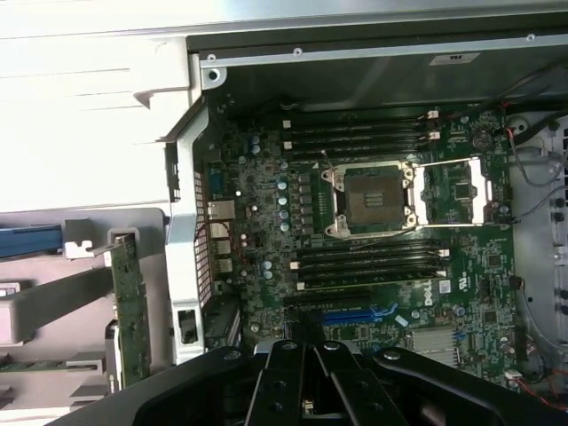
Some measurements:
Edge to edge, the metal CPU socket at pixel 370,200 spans 0.057 m.
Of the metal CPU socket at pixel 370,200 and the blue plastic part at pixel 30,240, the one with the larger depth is the metal CPU socket.
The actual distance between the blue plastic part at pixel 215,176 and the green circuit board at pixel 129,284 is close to 0.127 m.
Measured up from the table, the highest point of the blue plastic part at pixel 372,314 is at 0.025 m.
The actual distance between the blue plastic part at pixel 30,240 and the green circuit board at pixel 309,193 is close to 0.246 m.
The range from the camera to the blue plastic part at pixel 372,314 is 0.348 m.
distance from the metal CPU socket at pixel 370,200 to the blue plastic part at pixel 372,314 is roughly 0.114 m
